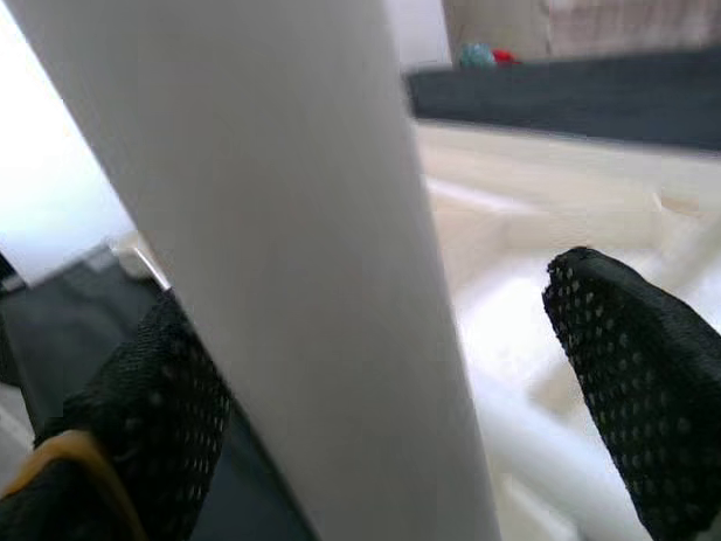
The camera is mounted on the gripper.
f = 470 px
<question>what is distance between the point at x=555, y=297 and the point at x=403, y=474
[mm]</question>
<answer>Around 48 millimeters, point to point.</answer>
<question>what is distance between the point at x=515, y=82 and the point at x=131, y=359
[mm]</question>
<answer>Around 850 millimeters, point to point.</answer>
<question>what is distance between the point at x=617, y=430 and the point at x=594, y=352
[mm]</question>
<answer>Around 13 millimeters, point to point.</answer>
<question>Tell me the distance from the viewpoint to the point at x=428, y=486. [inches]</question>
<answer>It's roughly 3.0 inches from the lens.</answer>
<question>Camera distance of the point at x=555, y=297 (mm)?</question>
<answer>About 95 millimeters.</answer>
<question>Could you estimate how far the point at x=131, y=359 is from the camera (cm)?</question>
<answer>Estimated at 6.3 centimeters.</answer>
